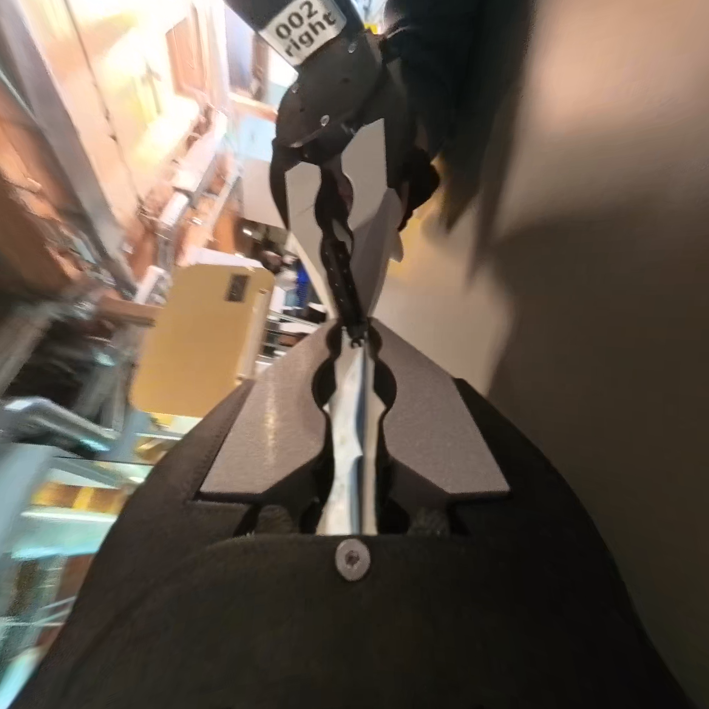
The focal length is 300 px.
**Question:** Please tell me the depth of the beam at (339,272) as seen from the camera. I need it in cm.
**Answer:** Maybe 14.4 centimeters.

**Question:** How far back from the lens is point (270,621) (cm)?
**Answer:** Approximately 4.4 centimeters.

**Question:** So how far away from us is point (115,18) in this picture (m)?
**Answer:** Somewhere near 3.258 meters.

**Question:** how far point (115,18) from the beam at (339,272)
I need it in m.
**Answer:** About 5.375 meters apart.

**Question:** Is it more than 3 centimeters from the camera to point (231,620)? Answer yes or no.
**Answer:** Yes.

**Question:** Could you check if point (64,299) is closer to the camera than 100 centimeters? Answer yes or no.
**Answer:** No.

